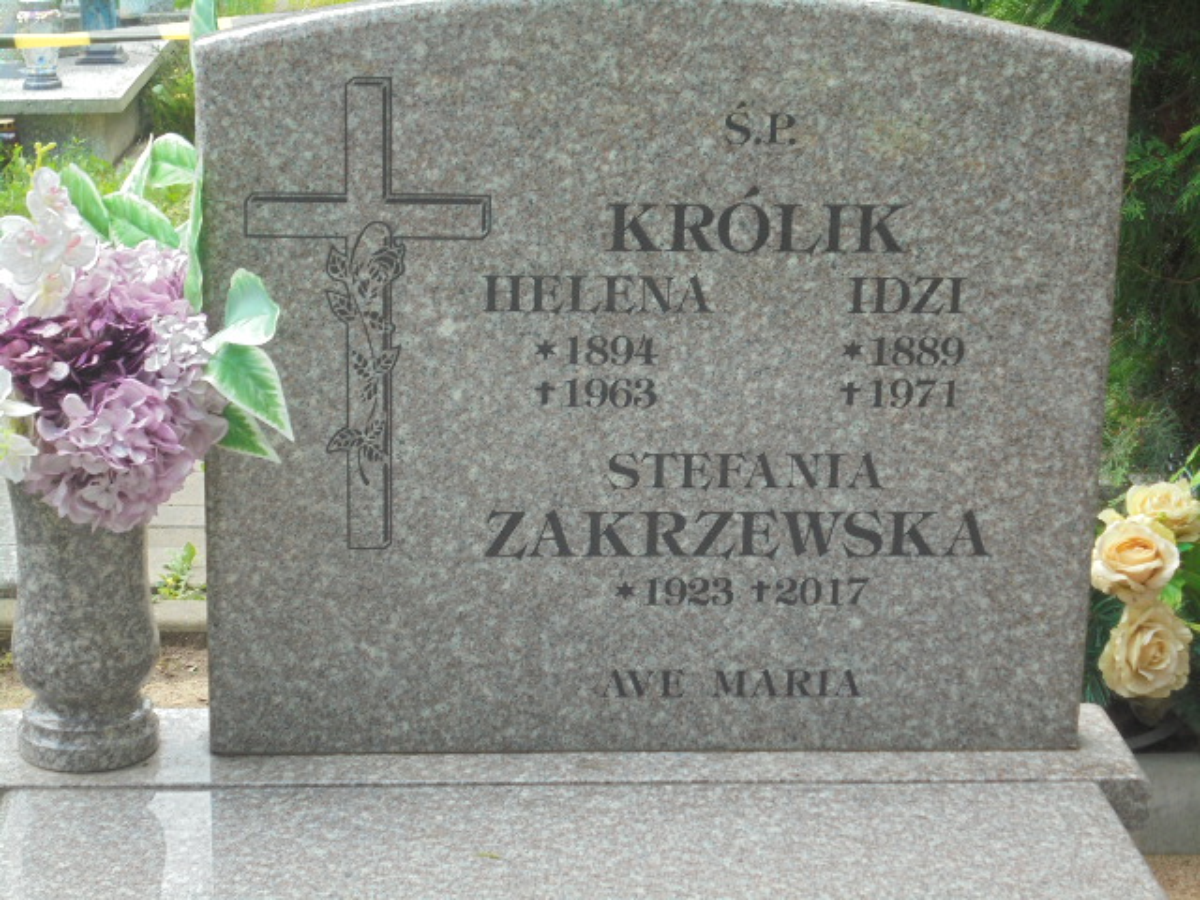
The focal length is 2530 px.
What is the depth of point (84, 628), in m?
2.104
